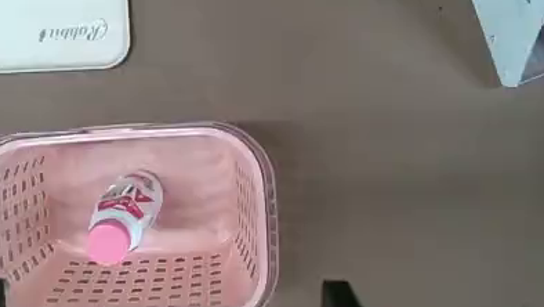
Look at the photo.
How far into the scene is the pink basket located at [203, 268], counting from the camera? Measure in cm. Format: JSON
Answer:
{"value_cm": 62.9}
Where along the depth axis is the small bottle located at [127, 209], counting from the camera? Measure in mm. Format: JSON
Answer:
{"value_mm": 518}
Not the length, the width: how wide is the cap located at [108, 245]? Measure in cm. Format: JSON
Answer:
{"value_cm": 3.8}
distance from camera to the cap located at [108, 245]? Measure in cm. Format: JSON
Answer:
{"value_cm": 47.6}
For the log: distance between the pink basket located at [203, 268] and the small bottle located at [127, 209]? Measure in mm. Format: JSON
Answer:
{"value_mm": 161}
